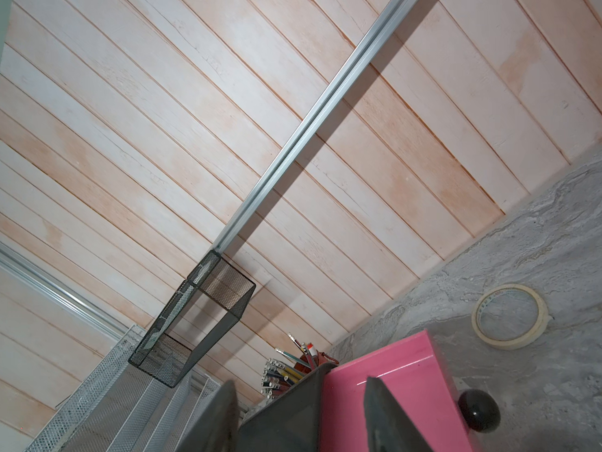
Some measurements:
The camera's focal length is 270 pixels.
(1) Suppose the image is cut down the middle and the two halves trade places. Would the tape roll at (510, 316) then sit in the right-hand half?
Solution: no
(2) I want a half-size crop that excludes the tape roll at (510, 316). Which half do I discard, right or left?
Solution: right
